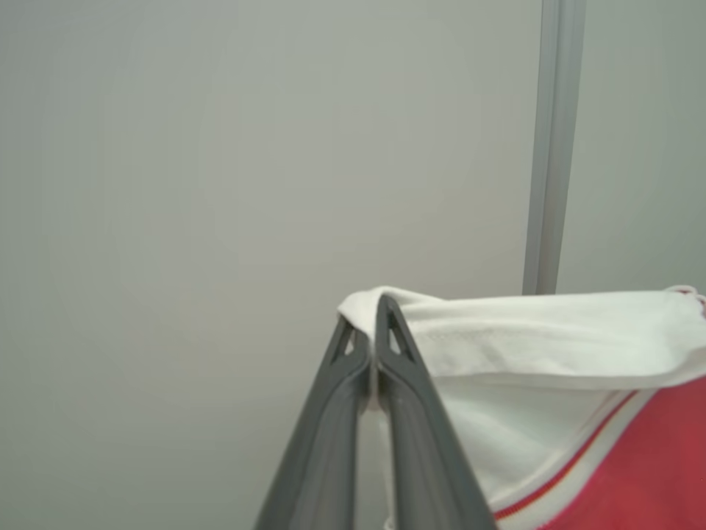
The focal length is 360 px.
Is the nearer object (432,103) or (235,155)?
(235,155)

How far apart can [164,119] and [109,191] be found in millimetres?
84

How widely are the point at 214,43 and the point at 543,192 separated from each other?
1.416ft

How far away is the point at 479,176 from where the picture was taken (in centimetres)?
46.7

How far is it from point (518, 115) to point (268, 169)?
0.326 m

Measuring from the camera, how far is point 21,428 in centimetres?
37.6

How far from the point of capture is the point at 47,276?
0.352 metres

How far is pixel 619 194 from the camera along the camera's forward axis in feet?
1.630

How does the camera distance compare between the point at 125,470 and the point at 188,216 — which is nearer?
the point at 188,216

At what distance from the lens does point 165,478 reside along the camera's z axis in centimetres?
43.9

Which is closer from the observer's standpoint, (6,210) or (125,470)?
(6,210)

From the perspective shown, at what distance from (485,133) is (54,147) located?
1.490 feet

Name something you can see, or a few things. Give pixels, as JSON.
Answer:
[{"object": "white sleeve", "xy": [534, 338]}]

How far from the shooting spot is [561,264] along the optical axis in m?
0.509

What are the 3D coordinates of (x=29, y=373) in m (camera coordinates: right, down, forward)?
(-0.325, 0.109, 0.367)

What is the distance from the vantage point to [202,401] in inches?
16.92

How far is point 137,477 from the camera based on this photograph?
1.402ft

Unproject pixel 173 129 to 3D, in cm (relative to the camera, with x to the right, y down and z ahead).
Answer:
(-16.8, -12.8, 35.3)
